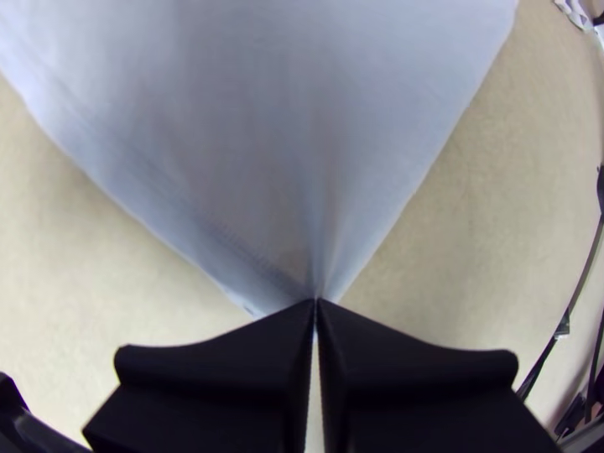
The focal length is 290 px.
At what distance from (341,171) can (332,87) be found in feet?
0.12

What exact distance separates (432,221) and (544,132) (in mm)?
132

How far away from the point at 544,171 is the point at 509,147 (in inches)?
1.87

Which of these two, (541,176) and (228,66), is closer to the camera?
(228,66)

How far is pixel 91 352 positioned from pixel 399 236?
6.12 inches

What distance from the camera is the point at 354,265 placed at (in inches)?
4.81

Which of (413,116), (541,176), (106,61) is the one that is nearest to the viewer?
(106,61)

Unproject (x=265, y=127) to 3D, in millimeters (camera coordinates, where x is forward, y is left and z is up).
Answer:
(109, 14, 39)

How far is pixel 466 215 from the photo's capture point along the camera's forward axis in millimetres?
134

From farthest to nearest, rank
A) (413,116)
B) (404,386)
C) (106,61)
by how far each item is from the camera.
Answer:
(413,116) > (106,61) > (404,386)

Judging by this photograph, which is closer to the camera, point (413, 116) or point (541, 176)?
point (413, 116)

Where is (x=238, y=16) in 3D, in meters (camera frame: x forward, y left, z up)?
(0.099, 0.029, 0.091)

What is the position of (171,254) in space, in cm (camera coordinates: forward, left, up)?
(10.5, 5.1, -1.1)

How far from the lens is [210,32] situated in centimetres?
9.8

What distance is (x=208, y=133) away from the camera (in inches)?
4.10

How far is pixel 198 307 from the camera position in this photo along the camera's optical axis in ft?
0.36

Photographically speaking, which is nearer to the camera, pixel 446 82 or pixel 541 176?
pixel 446 82

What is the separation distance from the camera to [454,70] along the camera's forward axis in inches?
4.93

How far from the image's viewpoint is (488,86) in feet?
0.43

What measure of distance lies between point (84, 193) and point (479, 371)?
0.14 meters

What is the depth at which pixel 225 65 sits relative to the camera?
0.334 feet

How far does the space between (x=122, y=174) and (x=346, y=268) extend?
10.1 centimetres

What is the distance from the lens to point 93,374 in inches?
3.93
